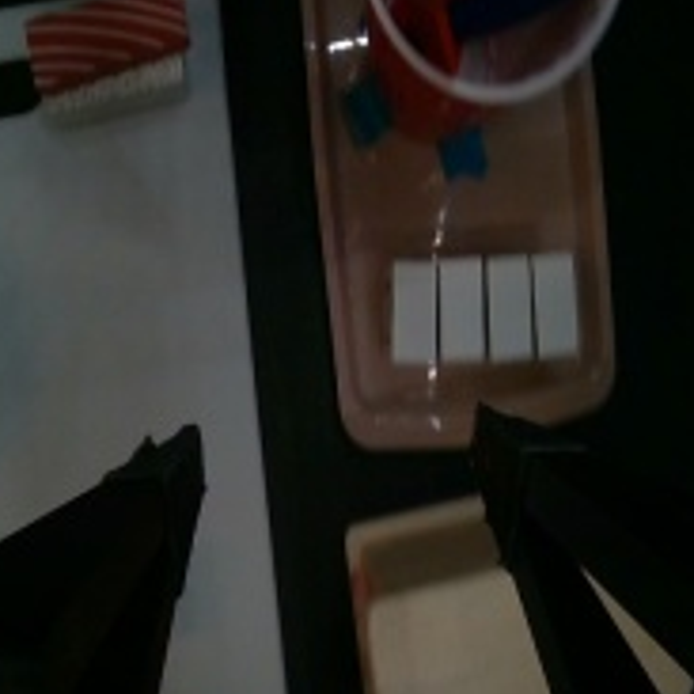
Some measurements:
distance from camera to the spot at 525,149?
A: 0.13 metres
B: 0.36 metres
C: 0.22 metres
Answer:
B
Please tell me the depth of the spot at 392,221 as seen from the camera.
A: 0.15 metres
B: 0.52 metres
C: 0.35 metres
D: 0.23 metres
Answer:
C
How far into the scene is the tray at pixel 449,403, counting from the camera?
A: 0.18 metres
B: 0.09 metres
C: 0.67 metres
D: 0.34 metres
Answer:
D
Tell which is farther away: the spot at 290,85 or the spot at 673,639.
A: the spot at 290,85
B: the spot at 673,639
Answer:
A
